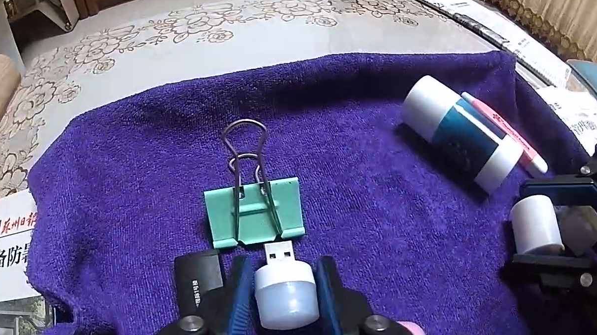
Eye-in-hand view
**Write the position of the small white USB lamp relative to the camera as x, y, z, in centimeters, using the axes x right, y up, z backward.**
(0.1, -3.8, -10.1)

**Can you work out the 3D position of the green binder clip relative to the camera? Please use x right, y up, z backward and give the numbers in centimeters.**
(-1.1, -0.9, -13.0)

